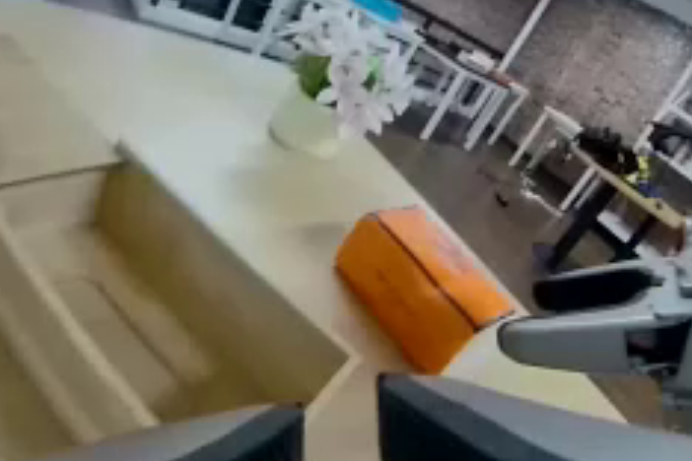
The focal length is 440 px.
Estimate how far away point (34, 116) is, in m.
0.28
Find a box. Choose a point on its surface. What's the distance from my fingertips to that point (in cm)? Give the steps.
Where the fingertips would meet: at (366, 377), depth ≈ 11.0 cm
Box: at (412, 276), depth ≈ 38.0 cm
Ahead = object depth − fingertip depth = 38.0 − 11.0 = 27.0 cm
Right of the fingertips ≈ 5.9 cm
Down from the fingertips ≈ 3.7 cm
Total distance = √(ahead² + right² + down²) = √(27.0² + 5.9² + 3.7²) = 27.9 cm
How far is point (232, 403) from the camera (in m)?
0.25
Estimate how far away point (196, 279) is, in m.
0.28
